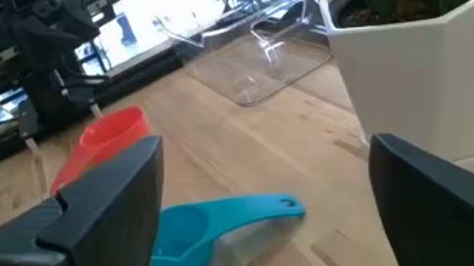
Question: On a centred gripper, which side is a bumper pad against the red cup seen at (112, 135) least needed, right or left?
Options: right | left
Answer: right

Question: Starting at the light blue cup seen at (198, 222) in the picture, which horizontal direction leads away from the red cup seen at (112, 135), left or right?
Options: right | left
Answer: right

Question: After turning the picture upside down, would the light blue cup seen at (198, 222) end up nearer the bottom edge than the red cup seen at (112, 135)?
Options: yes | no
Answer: no

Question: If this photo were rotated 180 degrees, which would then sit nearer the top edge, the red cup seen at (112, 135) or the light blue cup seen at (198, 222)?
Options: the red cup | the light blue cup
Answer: the light blue cup

